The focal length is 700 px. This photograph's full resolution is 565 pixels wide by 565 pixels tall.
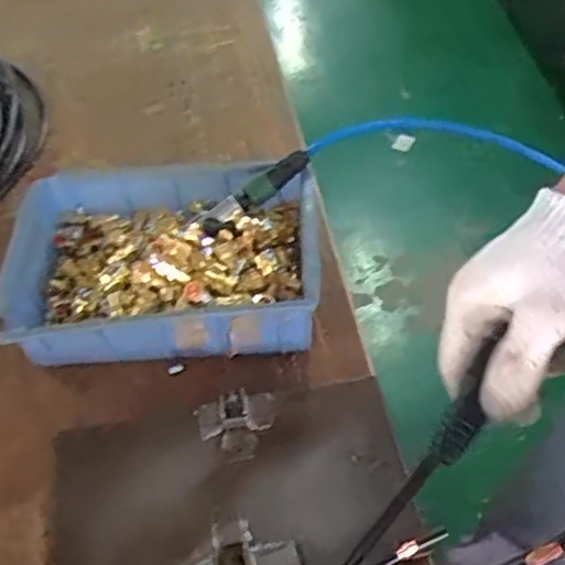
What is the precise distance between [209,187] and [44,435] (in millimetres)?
309

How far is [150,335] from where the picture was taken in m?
0.652

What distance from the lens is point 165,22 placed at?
111.7cm

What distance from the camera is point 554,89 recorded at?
2.254 meters

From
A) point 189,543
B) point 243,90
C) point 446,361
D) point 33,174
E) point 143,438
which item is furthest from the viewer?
point 243,90

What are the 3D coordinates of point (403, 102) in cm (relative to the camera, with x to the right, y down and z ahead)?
(40.3, -59.1, 234.9)

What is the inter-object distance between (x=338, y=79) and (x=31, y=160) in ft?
5.474

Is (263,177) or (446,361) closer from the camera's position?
(446,361)

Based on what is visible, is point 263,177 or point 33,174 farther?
point 33,174

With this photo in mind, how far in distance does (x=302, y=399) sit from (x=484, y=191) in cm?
136.7

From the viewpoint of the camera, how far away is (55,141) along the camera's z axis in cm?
93.5

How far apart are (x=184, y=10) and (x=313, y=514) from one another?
0.867 metres

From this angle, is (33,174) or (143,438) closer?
(143,438)

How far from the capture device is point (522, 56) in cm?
234.0

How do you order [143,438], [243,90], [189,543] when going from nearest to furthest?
[189,543]
[143,438]
[243,90]

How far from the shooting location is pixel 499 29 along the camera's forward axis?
94.54 inches

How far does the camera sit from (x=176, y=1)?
3.846 ft

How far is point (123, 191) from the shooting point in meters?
0.789

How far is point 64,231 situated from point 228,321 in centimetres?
25.3

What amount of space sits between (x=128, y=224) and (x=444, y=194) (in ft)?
4.263

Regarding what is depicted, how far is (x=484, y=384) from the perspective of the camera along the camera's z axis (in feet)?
1.335

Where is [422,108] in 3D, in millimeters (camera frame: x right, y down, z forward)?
(461, -568, 2329)

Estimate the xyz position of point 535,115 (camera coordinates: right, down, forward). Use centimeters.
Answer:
(80.5, -52.8, 224.2)
